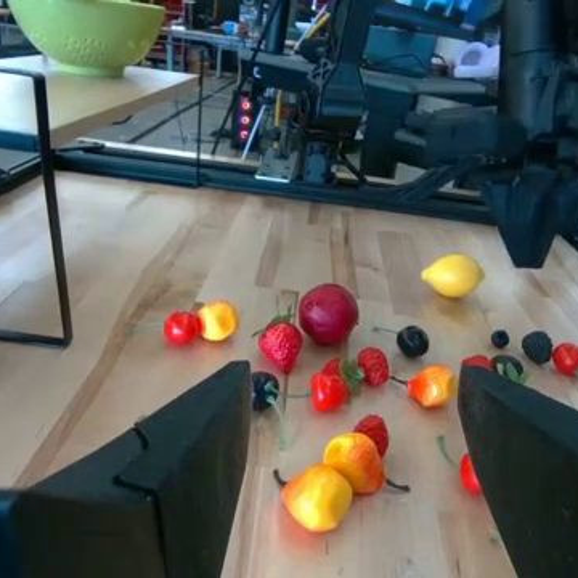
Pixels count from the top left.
Q1. Distance, please: fingertips to the yellow lemon seen at (453, 276). (in centimeters)
A1. approx. 43.1 cm

